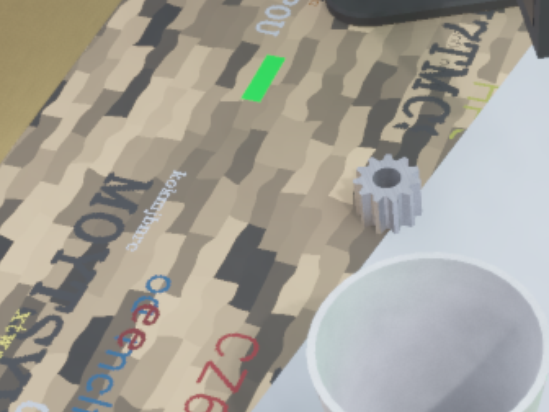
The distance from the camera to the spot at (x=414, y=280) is 476 millimeters.
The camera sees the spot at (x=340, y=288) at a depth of 464 millimeters.
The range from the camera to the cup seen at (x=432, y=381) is 511 millimeters.
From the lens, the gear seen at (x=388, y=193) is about 609 millimeters away.
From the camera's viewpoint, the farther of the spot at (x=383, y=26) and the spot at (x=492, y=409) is the spot at (x=383, y=26).
